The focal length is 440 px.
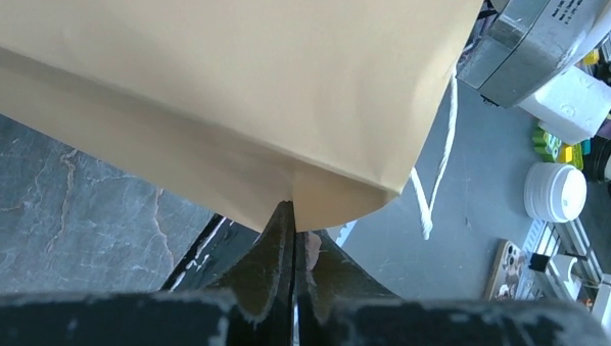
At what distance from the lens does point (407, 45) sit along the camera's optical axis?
0.382 feet

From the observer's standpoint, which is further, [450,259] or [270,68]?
[450,259]

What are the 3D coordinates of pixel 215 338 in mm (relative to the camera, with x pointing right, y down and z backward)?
(-7, 12, -32)

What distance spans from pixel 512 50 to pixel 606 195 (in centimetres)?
385.4

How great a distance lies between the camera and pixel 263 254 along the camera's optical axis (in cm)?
9.8

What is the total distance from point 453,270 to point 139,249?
414mm

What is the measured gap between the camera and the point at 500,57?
0.467 feet

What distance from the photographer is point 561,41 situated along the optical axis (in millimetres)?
135

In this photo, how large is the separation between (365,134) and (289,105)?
0.82 inches

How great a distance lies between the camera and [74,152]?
0.280 meters

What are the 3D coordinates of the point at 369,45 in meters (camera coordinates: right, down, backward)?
(0.017, -0.034, -0.116)

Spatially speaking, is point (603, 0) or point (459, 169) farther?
point (459, 169)

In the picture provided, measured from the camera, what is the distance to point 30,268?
0.893ft

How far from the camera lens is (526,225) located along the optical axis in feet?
2.314

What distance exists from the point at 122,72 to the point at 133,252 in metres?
0.230

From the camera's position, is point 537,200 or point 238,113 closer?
point 238,113

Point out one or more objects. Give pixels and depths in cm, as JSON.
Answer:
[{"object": "bag", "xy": [169, 41], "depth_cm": 11.1}]

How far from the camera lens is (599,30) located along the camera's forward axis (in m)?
0.139
